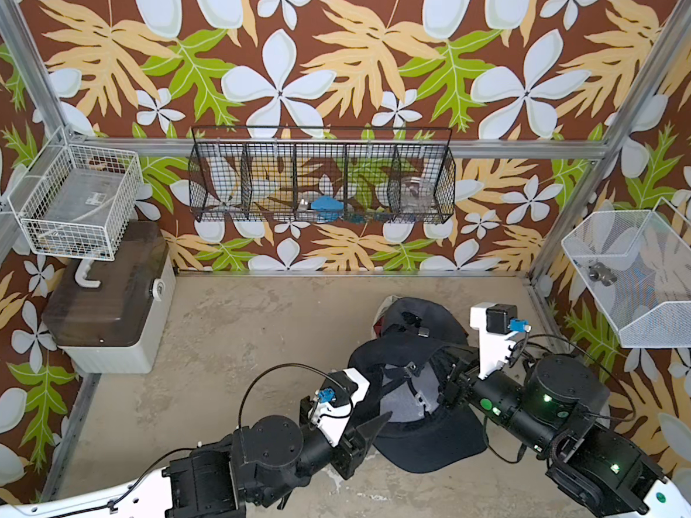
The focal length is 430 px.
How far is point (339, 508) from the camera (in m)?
0.83
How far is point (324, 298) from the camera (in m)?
1.20
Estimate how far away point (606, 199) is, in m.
0.99
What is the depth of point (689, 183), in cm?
75.7
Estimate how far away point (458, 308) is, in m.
1.16
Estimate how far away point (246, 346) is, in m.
1.08
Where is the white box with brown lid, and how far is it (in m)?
(104, 316), 0.936 m
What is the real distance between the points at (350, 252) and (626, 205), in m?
0.64
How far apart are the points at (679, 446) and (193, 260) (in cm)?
118.3
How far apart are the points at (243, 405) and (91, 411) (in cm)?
71.1
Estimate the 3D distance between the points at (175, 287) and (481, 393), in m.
0.89
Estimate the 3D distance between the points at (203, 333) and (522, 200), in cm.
88.0
